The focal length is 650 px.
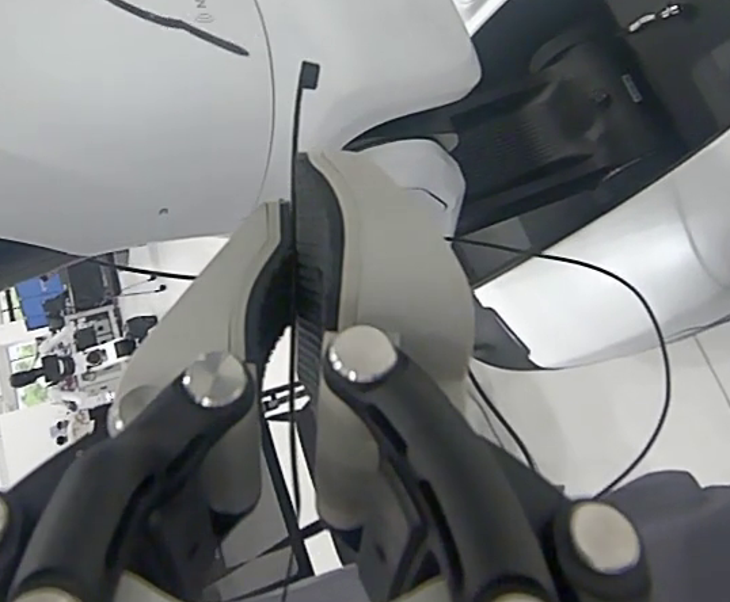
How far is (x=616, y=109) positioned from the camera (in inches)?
33.49

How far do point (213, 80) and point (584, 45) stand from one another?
2.161 feet

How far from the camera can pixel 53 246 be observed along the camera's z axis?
0.345 meters

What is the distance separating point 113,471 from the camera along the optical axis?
0.075 meters

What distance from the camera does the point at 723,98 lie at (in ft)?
2.408

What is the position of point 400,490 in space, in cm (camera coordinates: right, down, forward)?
(0.4, 2.3, 8.5)

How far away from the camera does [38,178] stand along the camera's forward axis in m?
0.306

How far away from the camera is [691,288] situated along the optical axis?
740 millimetres

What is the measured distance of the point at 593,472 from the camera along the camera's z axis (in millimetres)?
1410

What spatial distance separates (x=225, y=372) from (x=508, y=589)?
4.0cm

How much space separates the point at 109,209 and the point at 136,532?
31.4 centimetres

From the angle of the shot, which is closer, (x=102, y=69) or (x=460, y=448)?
(x=460, y=448)

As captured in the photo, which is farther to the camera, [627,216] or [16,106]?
[627,216]

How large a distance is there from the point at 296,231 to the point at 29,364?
4.030m

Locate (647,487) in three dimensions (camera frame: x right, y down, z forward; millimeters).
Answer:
(230, 149, 592)

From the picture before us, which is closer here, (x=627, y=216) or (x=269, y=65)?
(x=269, y=65)

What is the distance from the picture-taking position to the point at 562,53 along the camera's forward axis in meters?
0.886
